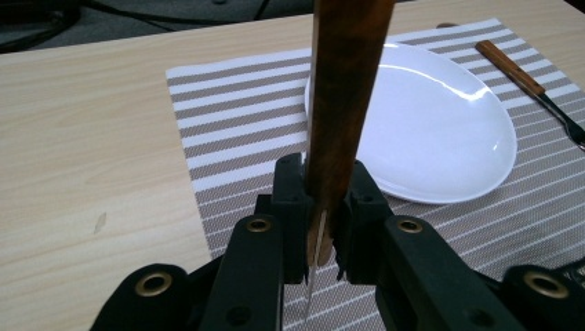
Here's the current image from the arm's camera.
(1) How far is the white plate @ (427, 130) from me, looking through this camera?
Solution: 28.8cm
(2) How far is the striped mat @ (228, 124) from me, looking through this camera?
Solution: 27.7cm
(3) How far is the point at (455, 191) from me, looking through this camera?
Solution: 24.2cm
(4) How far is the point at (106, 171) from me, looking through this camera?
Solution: 24.1cm
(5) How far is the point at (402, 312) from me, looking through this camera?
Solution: 6.9cm
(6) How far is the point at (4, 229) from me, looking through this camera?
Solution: 20.9cm
